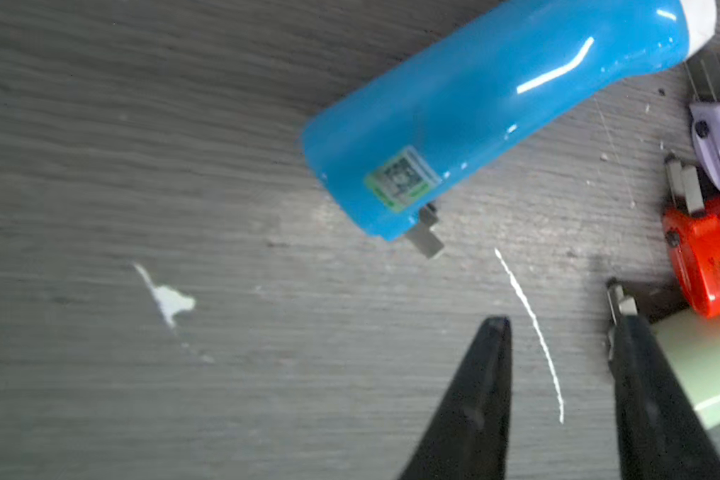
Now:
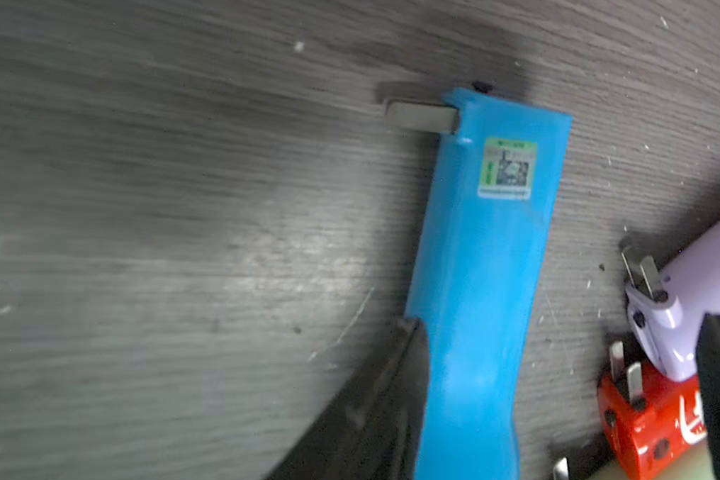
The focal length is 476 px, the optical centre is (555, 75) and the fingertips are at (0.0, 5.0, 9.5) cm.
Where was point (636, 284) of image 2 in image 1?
[700, 95]
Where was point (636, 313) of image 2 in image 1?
[699, 125]
